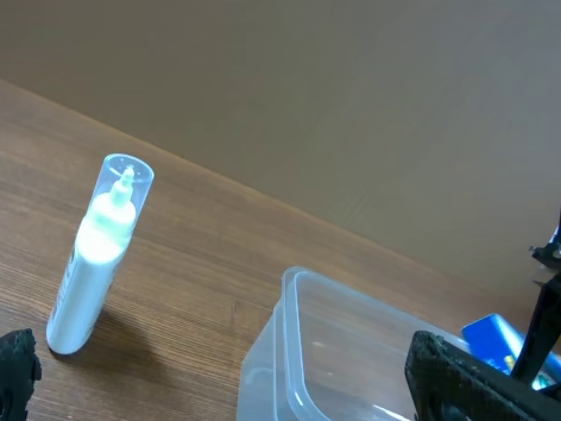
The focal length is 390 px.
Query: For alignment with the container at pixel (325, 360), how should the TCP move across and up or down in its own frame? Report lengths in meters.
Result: 0.084 meters right, 0.179 meters down
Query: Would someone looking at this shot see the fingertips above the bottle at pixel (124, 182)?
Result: no
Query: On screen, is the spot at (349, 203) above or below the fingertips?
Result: above
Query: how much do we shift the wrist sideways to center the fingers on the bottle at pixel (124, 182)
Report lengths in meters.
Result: 0.057 meters left
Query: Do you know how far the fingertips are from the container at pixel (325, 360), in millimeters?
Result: 256 millimeters
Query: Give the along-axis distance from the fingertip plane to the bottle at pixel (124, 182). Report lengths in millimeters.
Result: 136 millimeters
